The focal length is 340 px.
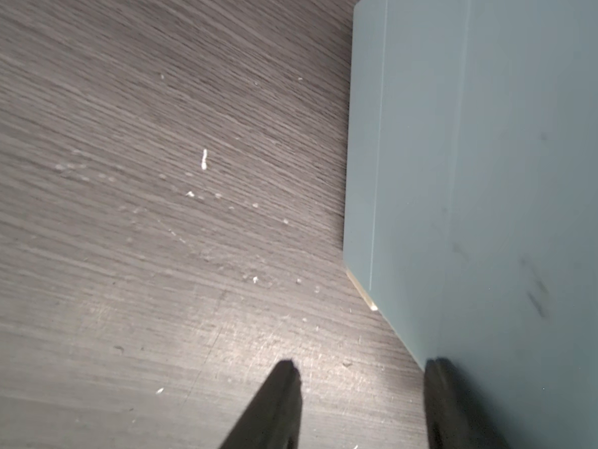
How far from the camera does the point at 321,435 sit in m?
0.23

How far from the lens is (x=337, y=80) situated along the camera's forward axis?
7.11 inches

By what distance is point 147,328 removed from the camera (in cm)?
19.6

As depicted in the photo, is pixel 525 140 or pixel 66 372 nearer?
pixel 525 140

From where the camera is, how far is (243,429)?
0.07 metres

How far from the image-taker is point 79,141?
0.17 metres

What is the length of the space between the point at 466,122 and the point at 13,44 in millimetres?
184

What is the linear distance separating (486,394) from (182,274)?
0.16 m

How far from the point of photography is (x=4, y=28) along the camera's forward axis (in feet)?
0.51

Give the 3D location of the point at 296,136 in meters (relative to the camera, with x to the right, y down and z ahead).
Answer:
(0.000, -0.046, 0.185)

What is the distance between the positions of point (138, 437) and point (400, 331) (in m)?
0.17

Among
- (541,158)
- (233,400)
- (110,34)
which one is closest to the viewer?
(541,158)

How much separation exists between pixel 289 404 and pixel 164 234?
0.395ft

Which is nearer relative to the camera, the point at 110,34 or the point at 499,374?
the point at 499,374

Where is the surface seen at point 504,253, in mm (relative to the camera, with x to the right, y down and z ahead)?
(45, 6, 68)

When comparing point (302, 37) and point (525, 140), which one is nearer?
point (525, 140)

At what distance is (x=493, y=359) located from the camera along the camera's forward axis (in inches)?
2.89

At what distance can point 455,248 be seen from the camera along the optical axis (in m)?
0.09

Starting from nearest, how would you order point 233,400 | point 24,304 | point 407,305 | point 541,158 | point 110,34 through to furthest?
point 541,158, point 407,305, point 110,34, point 24,304, point 233,400

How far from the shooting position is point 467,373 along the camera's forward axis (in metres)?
0.08

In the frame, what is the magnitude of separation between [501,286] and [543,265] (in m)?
0.01

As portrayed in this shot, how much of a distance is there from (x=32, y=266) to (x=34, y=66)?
0.08m

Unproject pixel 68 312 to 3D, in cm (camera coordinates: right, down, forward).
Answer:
(-10.7, 3.8, 18.8)
